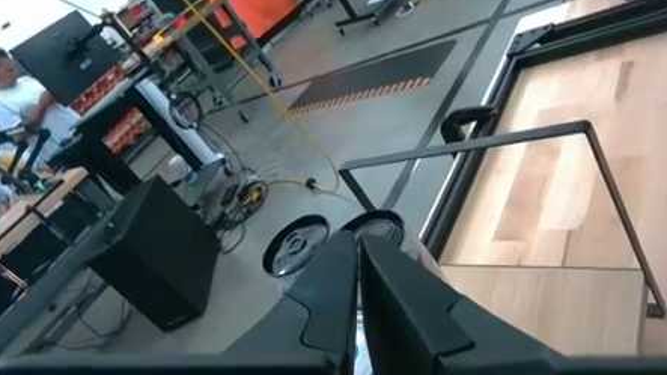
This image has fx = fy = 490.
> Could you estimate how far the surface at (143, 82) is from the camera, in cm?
337.9 centimeters
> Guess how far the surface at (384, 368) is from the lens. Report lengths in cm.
8.3 centimeters
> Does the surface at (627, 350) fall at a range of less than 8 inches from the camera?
no
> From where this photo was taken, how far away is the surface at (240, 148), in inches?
156.2 inches
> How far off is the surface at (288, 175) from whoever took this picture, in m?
3.086 meters
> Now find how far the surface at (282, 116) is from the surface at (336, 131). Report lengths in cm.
94.4 centimeters
